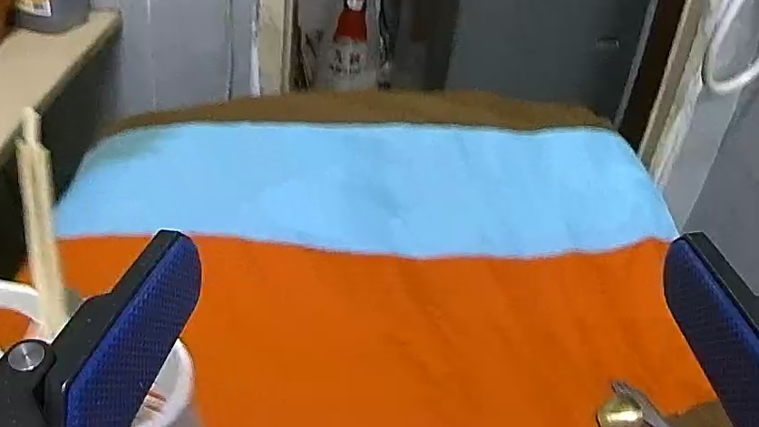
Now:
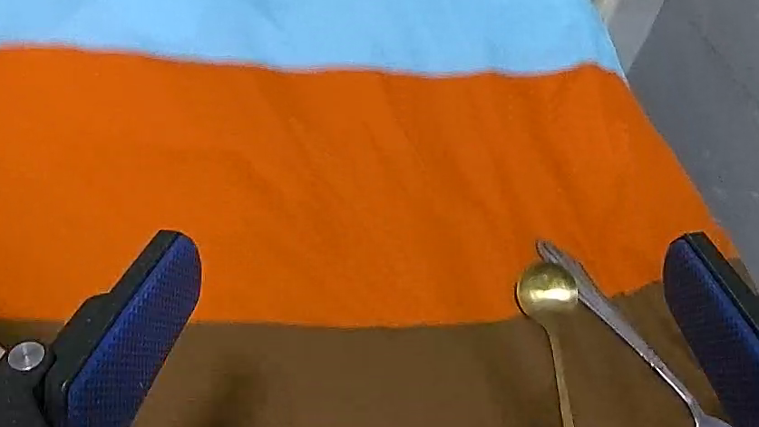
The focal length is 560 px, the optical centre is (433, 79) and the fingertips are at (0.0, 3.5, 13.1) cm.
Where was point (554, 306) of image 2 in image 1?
[624, 424]
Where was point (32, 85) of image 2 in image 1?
[208, 268]
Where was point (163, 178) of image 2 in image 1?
[322, 345]
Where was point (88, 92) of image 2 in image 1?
[258, 276]
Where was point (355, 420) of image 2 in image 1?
out of view
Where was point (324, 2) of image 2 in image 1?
[437, 200]
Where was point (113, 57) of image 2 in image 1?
[276, 247]
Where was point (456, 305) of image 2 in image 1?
out of view
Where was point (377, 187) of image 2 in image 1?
[491, 346]
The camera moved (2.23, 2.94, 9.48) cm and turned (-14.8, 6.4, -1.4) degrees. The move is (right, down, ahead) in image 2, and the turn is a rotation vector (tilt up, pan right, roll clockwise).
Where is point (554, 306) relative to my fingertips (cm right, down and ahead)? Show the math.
Same point in image 1: (624, 424)
Lens distortion: too large to triangulate
Depth by eye ≈ 22.3 cm
Right of the camera ≈ 5.2 cm
Down from the camera ≈ 9.8 cm
From the fingertips = (right, down, depth) − fingertips = (5.2, 9.8, 22.3) − (0.0, 3.5, 13.1) = (5.2, 6.3, 9.2) cm
Between the fingers? no
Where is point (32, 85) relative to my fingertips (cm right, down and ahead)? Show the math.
Same point in image 1: (208, 268)
Lens distortion: too large to triangulate
Depth by eye ≈ 23.3 cm
Right of the camera ≈ -20.6 cm
Down from the camera ≈ 0.3 cm
From the fingertips = (right, down, depth) − fingertips = (-20.6, 0.3, 23.3) − (0.0, 3.5, 13.1) = (-20.6, -3.2, 10.2) cm
Between the fingers? no
